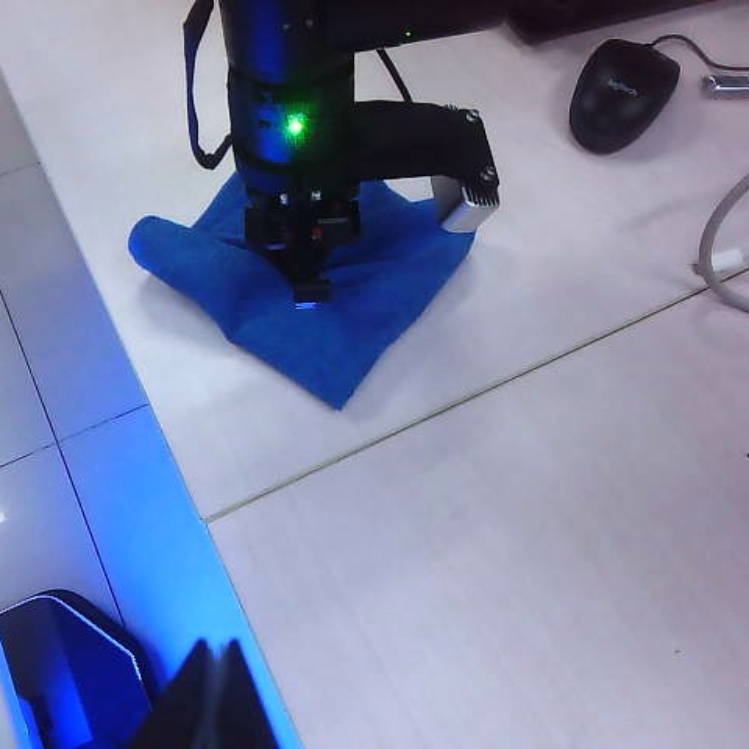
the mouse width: 64 mm
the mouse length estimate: 93 mm
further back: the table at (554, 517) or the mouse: the mouse
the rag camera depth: 421 mm
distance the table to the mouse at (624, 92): 298 mm
